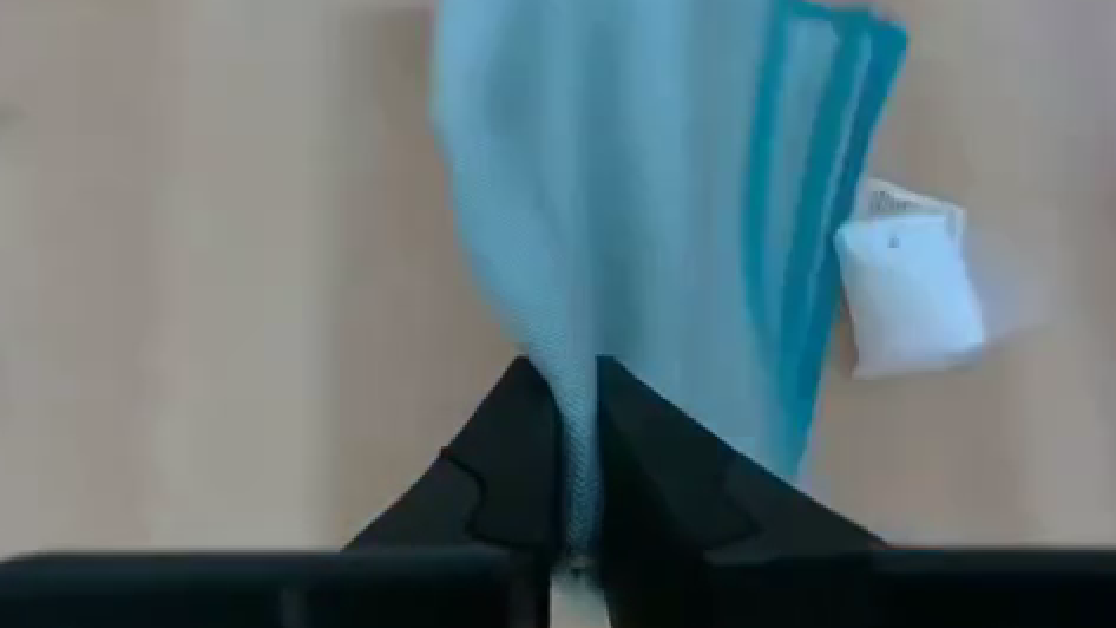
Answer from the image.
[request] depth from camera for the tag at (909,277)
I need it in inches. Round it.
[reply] approx. 9 in
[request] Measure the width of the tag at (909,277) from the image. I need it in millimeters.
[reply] approx. 42 mm
